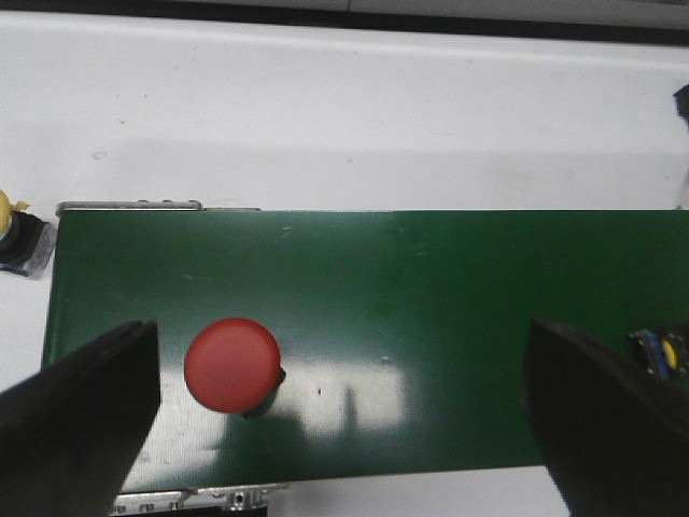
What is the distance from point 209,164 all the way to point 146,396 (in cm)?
30.8

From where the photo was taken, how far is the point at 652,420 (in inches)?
2.70

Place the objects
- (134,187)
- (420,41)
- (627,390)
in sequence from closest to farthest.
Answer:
(627,390) → (134,187) → (420,41)

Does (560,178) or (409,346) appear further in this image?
(560,178)

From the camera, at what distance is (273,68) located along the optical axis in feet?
1.37

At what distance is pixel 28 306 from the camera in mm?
340

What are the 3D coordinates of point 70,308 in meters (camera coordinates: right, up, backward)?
(-0.144, -0.039, -0.279)

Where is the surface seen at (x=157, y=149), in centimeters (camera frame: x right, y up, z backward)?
(-13.5, 6.2, -38.2)

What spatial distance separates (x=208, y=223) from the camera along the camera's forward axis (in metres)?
0.30

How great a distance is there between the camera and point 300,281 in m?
0.30

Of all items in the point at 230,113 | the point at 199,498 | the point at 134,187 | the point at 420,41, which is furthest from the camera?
the point at 420,41

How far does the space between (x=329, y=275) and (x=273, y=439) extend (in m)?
0.09

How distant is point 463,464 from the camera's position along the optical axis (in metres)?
0.28

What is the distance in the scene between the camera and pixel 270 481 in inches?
10.48

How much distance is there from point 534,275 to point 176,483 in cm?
22.5

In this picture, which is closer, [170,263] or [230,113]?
[170,263]

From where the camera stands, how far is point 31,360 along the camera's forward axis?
0.33 m

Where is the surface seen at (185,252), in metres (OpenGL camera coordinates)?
(-0.089, -0.010, -0.295)

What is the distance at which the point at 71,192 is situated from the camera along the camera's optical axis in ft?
1.20

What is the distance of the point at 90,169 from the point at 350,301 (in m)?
0.21

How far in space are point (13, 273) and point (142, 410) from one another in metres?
0.31

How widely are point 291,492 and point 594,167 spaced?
326mm

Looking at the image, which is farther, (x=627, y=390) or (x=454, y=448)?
(x=454, y=448)
